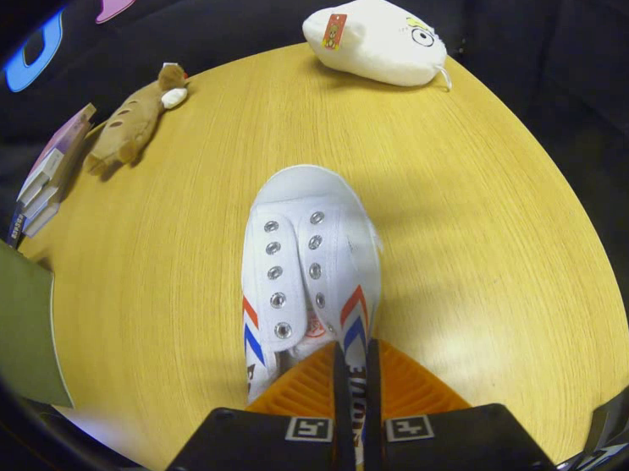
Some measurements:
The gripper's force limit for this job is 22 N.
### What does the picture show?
A gripper is at a white shoe on a round-edged wooden table, with two plush toys and some boxes or books around it.

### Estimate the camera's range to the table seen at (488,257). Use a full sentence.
Judging by eye, the table seen at (488,257) is 165mm from the camera.

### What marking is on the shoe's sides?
Red and blue slanted stripes

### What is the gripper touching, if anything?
It appears to be the white shoe

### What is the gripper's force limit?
The gripper's force limit is 22 N.

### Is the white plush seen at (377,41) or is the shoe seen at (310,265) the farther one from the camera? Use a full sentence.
Of the pair the white plush seen at (377,41) and the shoe seen at (310,265), the one farther out is the white plush.

